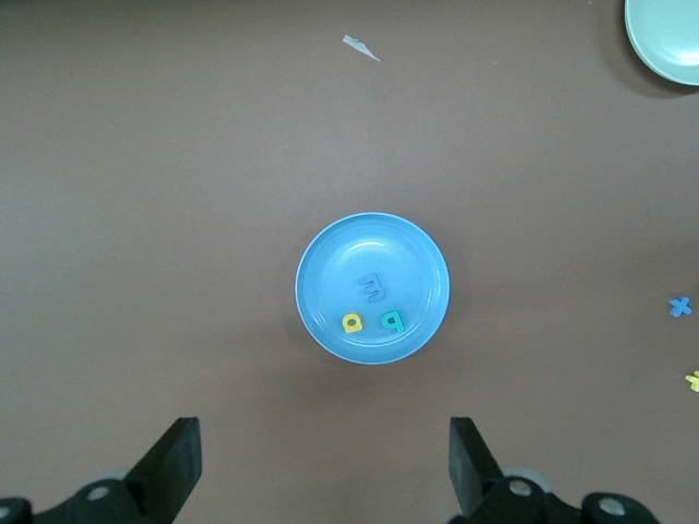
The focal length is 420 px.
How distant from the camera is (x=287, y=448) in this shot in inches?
23.22

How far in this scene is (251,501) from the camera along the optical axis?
0.598 m

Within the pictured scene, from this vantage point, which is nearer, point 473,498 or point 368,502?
point 473,498

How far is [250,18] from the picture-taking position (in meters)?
0.532

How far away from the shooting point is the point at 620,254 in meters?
0.563

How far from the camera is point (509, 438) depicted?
58.8cm

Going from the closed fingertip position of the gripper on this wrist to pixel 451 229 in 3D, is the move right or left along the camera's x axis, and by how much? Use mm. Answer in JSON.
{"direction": "right", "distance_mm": 141}

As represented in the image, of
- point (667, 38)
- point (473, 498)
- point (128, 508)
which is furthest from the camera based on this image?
point (667, 38)

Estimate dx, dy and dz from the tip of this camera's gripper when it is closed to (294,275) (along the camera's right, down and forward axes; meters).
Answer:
(-0.068, -0.050, 0.402)

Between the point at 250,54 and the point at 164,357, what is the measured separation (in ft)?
1.371

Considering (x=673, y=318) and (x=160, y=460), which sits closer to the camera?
(x=160, y=460)

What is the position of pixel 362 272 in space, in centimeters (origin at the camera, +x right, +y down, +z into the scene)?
(1.2, 0.7, 56.0)

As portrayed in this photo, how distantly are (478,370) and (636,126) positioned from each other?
381 millimetres

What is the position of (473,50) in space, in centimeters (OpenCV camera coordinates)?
(15.4, -27.6, 53.6)

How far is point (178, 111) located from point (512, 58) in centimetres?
43.5

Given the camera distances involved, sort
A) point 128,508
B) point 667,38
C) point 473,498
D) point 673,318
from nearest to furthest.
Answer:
point 128,508
point 473,498
point 667,38
point 673,318

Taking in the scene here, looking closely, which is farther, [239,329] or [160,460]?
[239,329]

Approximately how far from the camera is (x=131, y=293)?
1.862 ft

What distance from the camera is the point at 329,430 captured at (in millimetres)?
587

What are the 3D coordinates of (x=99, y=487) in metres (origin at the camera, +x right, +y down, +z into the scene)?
(-0.063, 0.055, 0.104)

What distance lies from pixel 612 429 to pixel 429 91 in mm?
527

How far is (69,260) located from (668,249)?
804mm

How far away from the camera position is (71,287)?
56.7 cm

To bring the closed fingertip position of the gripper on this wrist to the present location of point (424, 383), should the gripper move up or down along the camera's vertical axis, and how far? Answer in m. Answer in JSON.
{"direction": "down", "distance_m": 0.098}

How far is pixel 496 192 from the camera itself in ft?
1.820

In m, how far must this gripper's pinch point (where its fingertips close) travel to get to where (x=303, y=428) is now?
0.457

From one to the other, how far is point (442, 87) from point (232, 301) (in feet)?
1.290
